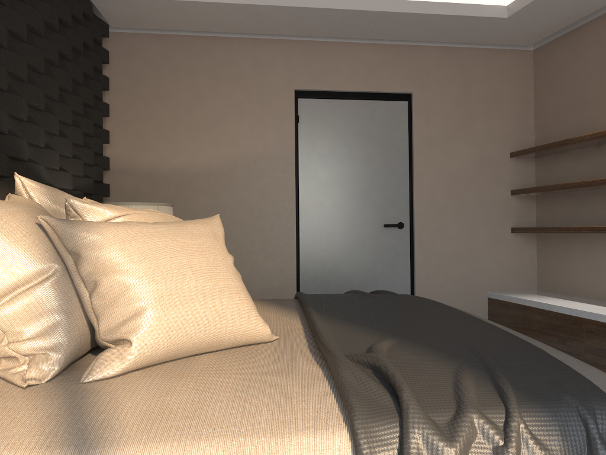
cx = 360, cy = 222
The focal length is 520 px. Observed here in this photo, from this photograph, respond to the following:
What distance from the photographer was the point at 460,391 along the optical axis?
3.51ft

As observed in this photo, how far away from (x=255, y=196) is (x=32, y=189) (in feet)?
8.37

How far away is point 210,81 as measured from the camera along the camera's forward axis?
164 inches

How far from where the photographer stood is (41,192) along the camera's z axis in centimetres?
169

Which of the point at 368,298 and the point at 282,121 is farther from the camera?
the point at 282,121

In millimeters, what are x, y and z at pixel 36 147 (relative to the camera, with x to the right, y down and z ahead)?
(-1715, -398, 2762)

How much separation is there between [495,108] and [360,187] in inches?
54.2

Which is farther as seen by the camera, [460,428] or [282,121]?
[282,121]

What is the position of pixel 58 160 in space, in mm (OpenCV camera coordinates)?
(-1734, -357, 2996)

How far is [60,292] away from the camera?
1238 millimetres

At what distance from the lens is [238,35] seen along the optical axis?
13.8 feet

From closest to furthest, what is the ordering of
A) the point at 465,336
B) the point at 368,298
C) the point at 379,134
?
the point at 465,336
the point at 368,298
the point at 379,134

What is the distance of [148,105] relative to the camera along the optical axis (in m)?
4.10

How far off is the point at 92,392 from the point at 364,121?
3597mm

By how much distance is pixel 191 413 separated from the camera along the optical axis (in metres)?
1.01

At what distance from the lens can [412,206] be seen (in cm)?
445

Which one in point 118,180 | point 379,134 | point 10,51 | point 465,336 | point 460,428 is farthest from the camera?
point 379,134

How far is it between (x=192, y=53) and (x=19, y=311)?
341 cm

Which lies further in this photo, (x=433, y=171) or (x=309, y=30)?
(x=433, y=171)

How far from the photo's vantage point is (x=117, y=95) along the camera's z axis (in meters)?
4.07

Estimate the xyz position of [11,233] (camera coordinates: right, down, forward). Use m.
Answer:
(-0.83, 0.03, 1.23)

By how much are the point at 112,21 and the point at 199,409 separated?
12.2 ft

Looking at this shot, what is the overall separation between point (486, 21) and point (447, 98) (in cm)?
72
